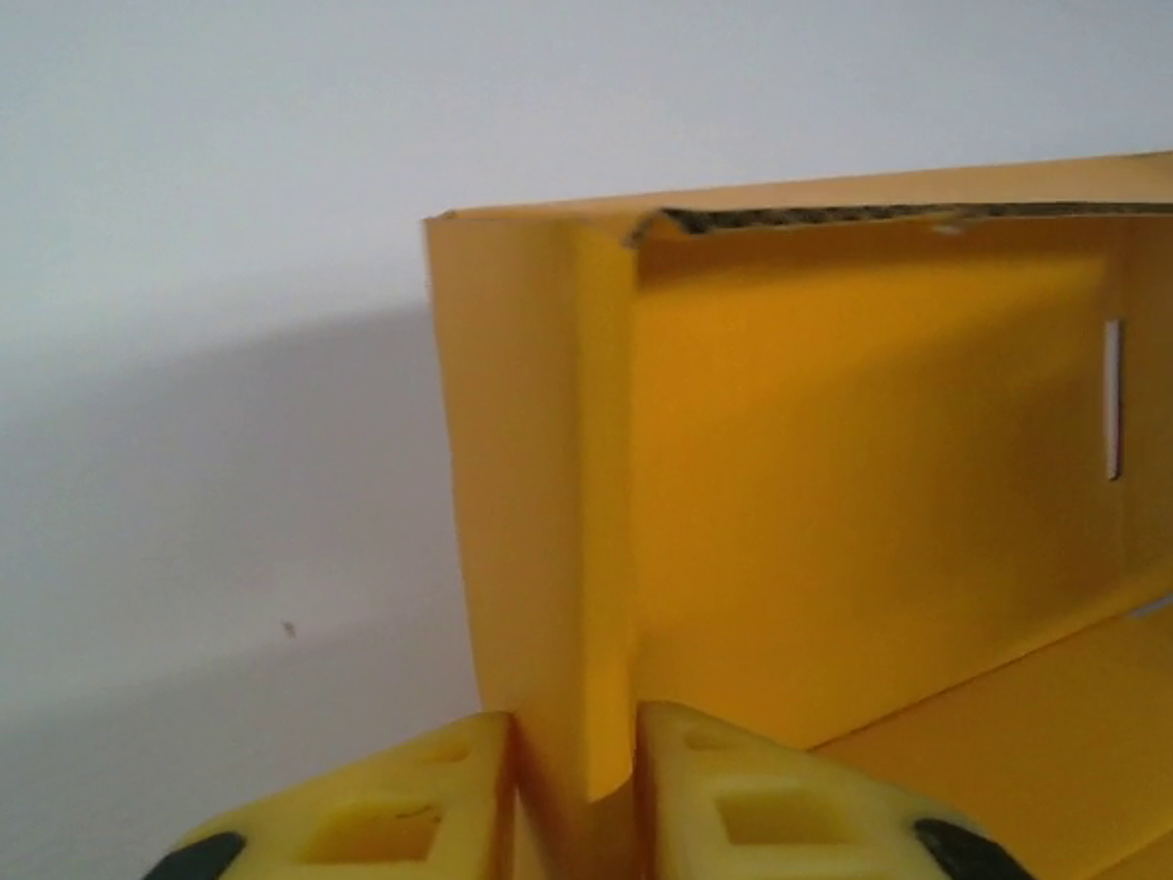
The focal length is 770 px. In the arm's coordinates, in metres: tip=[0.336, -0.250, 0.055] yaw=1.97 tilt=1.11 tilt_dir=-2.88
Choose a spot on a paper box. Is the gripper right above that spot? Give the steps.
Paper box: at (869, 508)
Spot straight below the gripper: (565, 752)
Offset right in the image ≈ 0.066 m
Offset up in the image ≈ 0.057 m
Image right, in the arm's axes = (cos(yaw), sin(yaw)) = (cos(1.97), sin(1.97)) = (-0.389, 0.921)
Image up, in the arm's axes = (-sin(yaw), cos(yaw)) = (-0.921, -0.389)
Move = offset right × image right + offset up × image up = 0.066 × (-0.389, 0.921) + 0.057 × (-0.921, -0.389) = (-0.078, 0.039) m
New position = tip + move = (0.336, -0.250) + (-0.078, 0.039) = (0.258, -0.211) m
Distance to move = √((-0.078)² + 0.039²) = 0.087 m
Lined up (within 0.02 m)? 0.087 ≥ 0.02, so no
